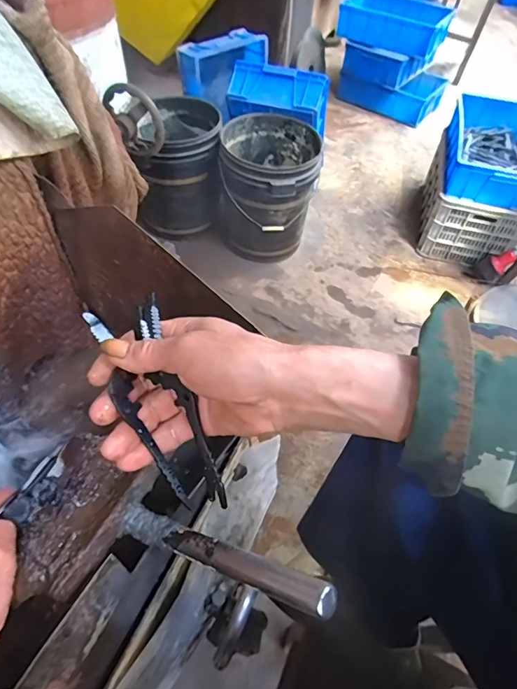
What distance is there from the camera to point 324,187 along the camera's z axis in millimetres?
2318

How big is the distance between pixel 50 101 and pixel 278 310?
51.56 inches

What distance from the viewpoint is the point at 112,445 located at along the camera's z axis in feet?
0.97

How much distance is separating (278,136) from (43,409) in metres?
1.56

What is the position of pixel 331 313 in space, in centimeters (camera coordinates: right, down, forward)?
(28.1, -12.2, 173.6)

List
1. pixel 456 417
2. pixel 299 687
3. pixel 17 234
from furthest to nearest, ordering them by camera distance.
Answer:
pixel 299 687 → pixel 17 234 → pixel 456 417

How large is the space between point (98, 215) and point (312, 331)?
125.8cm

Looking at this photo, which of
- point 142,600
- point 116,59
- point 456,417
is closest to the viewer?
point 456,417

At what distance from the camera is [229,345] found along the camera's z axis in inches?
11.08

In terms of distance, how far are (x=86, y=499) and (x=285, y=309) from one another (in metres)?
1.41

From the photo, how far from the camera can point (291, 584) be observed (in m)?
0.28

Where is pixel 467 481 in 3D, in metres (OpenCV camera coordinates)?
(0.132, 0.087, 0.285)

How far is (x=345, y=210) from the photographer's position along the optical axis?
220.7 cm

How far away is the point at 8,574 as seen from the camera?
0.912 feet

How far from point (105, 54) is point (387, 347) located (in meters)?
1.49

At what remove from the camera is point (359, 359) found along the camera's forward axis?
29.0 cm

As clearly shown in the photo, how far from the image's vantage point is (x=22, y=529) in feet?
1.13

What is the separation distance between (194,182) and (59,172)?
4.185 feet

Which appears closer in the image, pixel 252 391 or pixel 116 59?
pixel 252 391

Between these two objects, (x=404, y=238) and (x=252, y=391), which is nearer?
(x=252, y=391)

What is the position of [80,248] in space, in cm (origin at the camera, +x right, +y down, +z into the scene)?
(-20.5, -11.1, 51.9)

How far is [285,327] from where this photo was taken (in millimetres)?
1653

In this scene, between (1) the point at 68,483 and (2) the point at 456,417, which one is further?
(1) the point at 68,483
